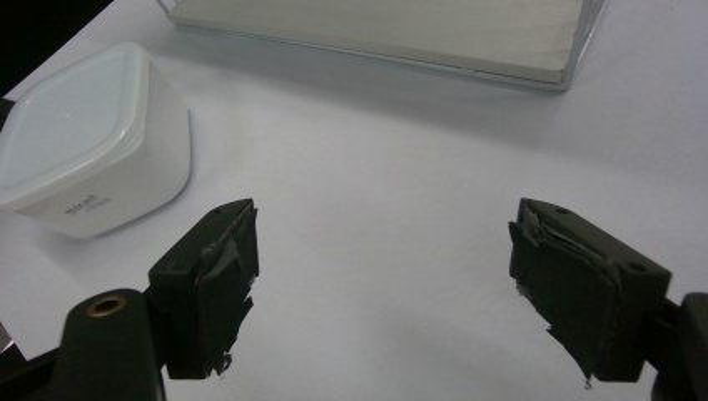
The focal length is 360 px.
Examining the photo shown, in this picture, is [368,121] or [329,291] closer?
[329,291]

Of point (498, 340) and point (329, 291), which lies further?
point (329, 291)

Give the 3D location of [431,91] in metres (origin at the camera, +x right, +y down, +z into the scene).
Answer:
(0.052, -0.073, 0.242)

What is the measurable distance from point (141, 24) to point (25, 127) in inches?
9.39

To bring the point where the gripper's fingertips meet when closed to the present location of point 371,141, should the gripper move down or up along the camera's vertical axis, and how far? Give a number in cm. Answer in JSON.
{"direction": "up", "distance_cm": 4.5}

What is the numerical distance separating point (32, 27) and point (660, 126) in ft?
2.391

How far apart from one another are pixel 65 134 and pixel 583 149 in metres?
0.307

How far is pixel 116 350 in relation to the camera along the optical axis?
5.4 centimetres

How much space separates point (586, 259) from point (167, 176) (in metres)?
0.255

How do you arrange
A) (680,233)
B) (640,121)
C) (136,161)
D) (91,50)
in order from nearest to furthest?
1. (680,233)
2. (640,121)
3. (136,161)
4. (91,50)

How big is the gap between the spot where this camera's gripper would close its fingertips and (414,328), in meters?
0.083

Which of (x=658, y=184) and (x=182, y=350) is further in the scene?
(x=658, y=184)

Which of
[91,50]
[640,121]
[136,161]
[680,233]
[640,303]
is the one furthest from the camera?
[91,50]

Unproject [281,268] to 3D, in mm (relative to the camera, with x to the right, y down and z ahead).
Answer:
(-41, 39, 209)

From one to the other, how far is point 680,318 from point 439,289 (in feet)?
0.395

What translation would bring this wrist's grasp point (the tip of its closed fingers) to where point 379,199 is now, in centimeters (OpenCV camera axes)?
(0.7, -0.7, 10.0)

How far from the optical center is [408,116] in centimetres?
23.7

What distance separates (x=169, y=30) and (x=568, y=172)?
1.353ft

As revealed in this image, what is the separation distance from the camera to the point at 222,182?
0.256 metres

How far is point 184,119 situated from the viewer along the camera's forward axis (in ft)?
0.925

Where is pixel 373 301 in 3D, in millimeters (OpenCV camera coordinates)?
(10, 51, 184)

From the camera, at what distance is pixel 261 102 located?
11.31 inches

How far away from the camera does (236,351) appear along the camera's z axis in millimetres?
192

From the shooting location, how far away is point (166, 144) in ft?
0.801

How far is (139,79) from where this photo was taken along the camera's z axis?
236 mm

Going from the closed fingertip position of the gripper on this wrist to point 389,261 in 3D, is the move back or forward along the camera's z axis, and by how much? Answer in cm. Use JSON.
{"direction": "forward", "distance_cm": 8.0}

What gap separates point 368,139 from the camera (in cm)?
23.7
